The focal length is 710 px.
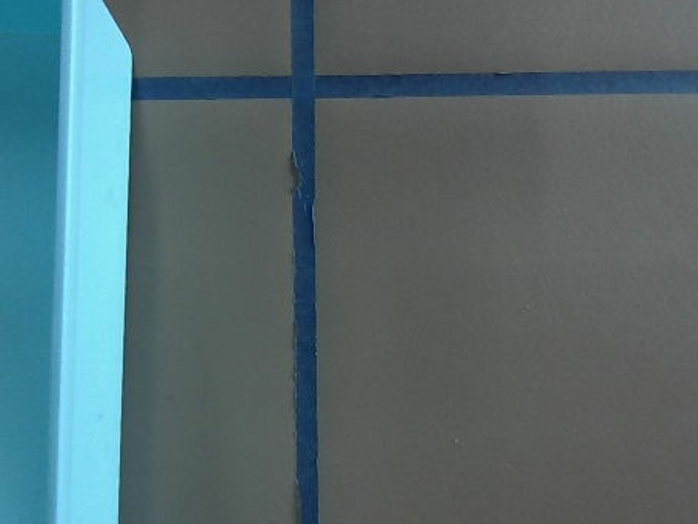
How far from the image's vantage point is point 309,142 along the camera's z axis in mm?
322

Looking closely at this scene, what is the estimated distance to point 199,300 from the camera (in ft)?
1.056

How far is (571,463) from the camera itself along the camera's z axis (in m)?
0.333

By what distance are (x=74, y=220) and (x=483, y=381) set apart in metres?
0.195

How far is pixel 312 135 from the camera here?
1.056ft

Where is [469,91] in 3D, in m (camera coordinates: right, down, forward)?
(0.055, -0.078, 0.324)

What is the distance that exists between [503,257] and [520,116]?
0.213 ft

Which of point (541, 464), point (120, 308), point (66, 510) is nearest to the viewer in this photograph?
point (66, 510)

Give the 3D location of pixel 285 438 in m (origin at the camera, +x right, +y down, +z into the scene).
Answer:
(-0.029, 0.081, 0.326)

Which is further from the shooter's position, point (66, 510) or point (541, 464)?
point (541, 464)

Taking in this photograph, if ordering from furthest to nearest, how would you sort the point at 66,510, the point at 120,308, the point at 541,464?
1. the point at 541,464
2. the point at 120,308
3. the point at 66,510

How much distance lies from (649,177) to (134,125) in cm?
23.6

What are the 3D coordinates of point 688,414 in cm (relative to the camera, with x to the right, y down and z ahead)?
(15.6, 7.0, 33.5)

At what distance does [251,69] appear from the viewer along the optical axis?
31.9cm

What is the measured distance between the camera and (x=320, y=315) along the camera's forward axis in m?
0.325

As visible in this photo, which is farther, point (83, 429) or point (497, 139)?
point (497, 139)

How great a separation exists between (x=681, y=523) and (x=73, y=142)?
31.0 cm

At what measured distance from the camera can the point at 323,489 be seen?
32.8cm

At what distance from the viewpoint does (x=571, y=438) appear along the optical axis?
1.091 ft

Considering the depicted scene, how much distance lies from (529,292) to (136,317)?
180 mm

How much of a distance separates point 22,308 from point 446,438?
0.661 feet

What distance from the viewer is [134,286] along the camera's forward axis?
0.320m
